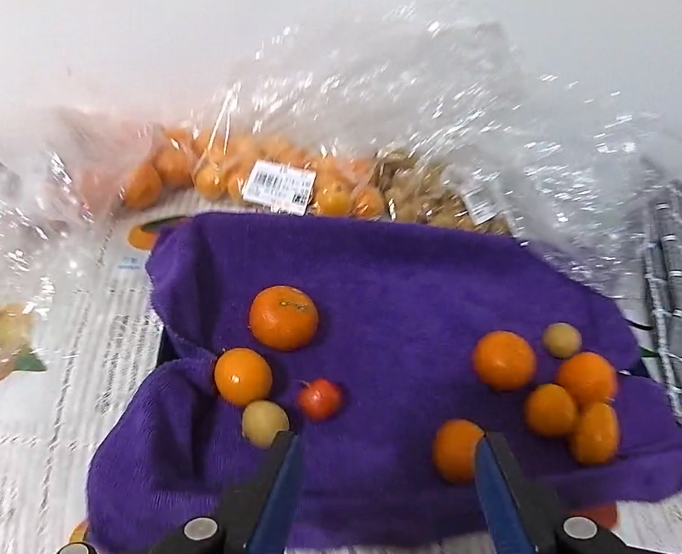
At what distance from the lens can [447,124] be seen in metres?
0.39

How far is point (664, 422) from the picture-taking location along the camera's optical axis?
0.23 m

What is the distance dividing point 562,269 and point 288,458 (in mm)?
308

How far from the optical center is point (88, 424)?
0.22 m

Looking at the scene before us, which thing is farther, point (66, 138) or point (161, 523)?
point (66, 138)

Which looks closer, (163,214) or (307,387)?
(307,387)

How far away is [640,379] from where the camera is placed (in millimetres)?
267

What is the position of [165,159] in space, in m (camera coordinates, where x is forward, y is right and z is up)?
(0.381, -0.163, 0.111)

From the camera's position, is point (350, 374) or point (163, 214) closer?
point (350, 374)

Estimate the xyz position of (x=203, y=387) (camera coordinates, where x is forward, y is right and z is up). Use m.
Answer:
(0.232, -0.076, -0.058)

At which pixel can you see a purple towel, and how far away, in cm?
(397, 400), 26.0 cm

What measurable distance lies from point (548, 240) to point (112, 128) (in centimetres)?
39.0

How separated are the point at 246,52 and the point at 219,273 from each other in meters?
0.24

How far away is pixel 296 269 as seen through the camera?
1.062ft

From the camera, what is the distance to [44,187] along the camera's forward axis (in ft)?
0.91

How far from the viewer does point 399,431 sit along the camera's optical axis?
0.801 feet

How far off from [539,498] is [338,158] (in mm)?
348

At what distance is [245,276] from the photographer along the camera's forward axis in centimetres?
31.2
